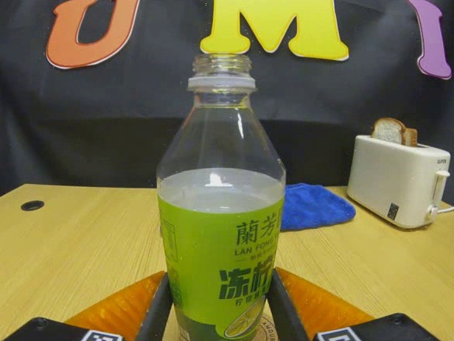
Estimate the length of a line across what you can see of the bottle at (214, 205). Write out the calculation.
Physical size ≈ 5.2 cm
Endpoints: (158, 205), (281, 205)
Size in pixels = 281 - 158 = 123 px
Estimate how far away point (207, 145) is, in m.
0.10
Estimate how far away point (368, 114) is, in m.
0.50
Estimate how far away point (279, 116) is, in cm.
49.8
